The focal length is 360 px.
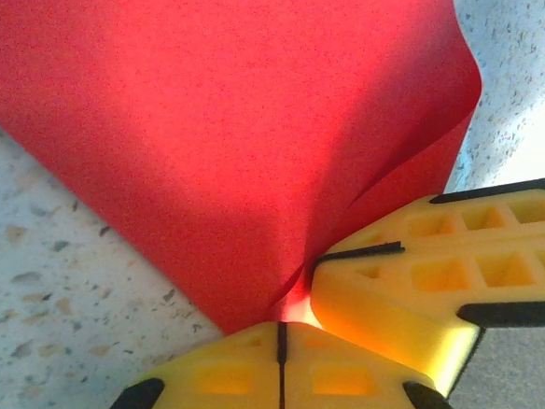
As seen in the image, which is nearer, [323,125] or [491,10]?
[323,125]

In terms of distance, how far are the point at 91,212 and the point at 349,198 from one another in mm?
60

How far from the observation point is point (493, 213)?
0.288 feet

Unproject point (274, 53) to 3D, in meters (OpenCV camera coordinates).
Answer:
(0.000, -0.027, 0.066)

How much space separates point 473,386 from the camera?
0.213 ft

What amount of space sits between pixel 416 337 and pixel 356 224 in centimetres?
3.6

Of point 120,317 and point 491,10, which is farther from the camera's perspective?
point 491,10

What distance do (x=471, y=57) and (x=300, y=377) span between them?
0.312 ft

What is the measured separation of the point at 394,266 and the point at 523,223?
3.7 cm

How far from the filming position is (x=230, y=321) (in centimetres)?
8.1

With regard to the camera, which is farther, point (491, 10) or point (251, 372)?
point (491, 10)

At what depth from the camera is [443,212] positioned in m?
0.093

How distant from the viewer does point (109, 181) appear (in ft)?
0.177

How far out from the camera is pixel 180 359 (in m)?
0.070

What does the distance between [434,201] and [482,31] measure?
5.6 centimetres

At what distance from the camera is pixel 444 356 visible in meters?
0.063

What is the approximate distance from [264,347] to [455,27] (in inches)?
3.63

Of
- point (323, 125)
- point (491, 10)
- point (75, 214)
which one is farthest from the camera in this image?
point (491, 10)

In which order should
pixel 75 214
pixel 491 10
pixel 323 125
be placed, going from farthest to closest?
pixel 491 10 > pixel 323 125 > pixel 75 214

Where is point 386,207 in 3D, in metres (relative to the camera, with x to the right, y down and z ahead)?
(0.031, 0.001, 0.100)

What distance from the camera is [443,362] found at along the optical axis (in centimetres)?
6.4

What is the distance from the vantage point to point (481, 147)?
0.136m

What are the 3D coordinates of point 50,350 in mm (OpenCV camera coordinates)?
(-36, 23, 58)
